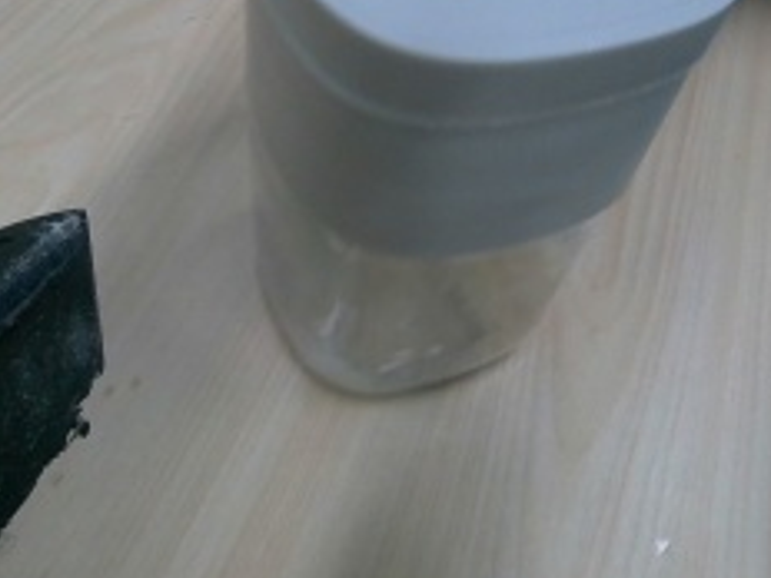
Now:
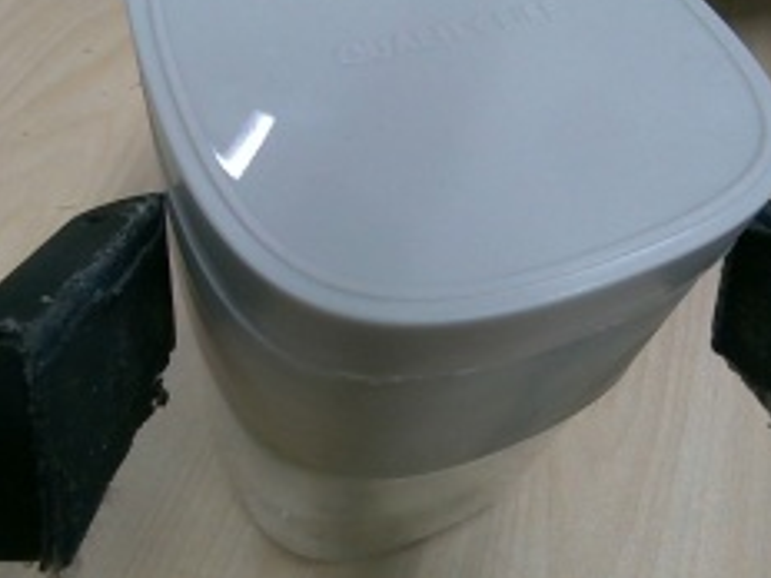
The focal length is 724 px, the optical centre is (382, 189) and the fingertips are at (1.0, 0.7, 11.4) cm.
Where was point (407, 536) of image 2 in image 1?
[429, 373]
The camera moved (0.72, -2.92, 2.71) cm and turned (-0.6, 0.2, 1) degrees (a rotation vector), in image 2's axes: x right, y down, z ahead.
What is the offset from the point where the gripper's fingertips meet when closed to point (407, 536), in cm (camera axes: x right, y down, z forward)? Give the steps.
Match in image 1: (429, 373)
Lens distortion: small
Without the rotation = (429, 373) rotated by (0.6, -0.2, -1) degrees = (429, 364)
Parallax in y = 364 − 536 = -172 px
Pixels from centre = 364 − 189 = 175 px
Depth = (focal length × move down − pixels from centre × move ahead) / parallax = (724 × (-2.92) − 175 × 2.71) / (-172) = (-2114.08 − 474.25) / (-172) = -2588.33 / (-172) = 15.0 cm
Right of the camera = (x − centre x) × depth / focal length = (407 − 382) × 15.0 / 724 = 0.5 cm
Down from the camera = (y − centre y) × depth / focal length = (536 − 189) × 15.0 / 724 = 7.2 cm
Offset = (right, down, depth) − fingertips = (0.5, 7.2, 15.0) − (1.0, 0.7, 11.4) = (-0.5, 6.5, 3.6) cm
Is that point where the fingertips would close? no
